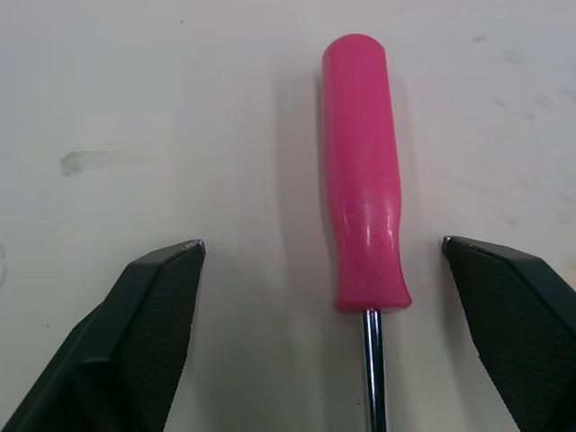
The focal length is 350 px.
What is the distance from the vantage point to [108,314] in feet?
0.204

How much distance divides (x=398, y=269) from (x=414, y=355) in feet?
0.082

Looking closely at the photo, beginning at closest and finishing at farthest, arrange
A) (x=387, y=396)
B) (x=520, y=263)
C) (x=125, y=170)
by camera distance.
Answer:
(x=520, y=263) → (x=387, y=396) → (x=125, y=170)

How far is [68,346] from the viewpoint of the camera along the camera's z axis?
5.9cm

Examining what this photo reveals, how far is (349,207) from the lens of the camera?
9.3 centimetres

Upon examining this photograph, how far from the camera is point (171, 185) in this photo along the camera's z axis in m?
0.109

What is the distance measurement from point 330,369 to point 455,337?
0.035 metres

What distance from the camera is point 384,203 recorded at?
92 millimetres

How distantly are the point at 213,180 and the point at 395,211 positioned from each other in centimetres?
5.5

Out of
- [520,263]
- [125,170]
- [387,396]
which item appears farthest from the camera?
[125,170]

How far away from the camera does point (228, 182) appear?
11.0cm

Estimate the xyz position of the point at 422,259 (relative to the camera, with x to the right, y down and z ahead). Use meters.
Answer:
(0.039, 0.013, 0.102)

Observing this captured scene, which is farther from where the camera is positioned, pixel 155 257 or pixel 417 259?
pixel 417 259

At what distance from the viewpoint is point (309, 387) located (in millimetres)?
91

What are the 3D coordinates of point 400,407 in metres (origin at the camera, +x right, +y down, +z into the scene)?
(0.029, 0.049, 0.089)

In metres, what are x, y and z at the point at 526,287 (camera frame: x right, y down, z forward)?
(0.045, 0.014, 0.066)

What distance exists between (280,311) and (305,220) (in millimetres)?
28

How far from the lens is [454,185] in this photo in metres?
0.110

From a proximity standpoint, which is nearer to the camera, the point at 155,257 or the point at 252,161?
the point at 155,257

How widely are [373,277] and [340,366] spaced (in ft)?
0.087

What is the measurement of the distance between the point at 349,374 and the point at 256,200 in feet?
0.182

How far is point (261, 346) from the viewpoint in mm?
94

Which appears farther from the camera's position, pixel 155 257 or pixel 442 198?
pixel 442 198
